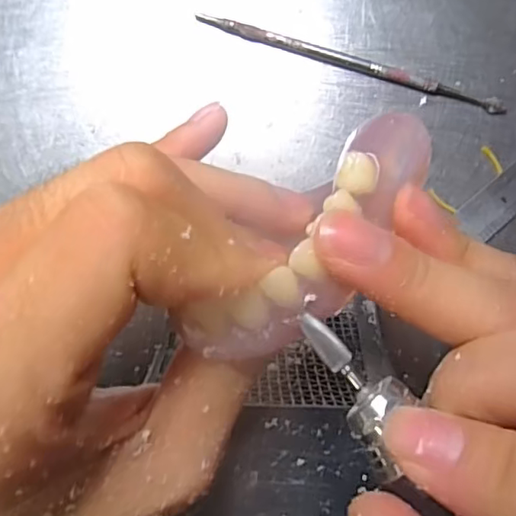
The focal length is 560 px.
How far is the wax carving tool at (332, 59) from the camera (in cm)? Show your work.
Edge pixels: (196, 16), (507, 111)
Real size across the line of sight ≈ 14.9 cm
Size in the image = √((507 − 196)² + (111 − 16)²) = 325 px
Depth = focal length × real size ÷ size in the image = 560 × 14.9 ÷ 325 = 25.7 cm
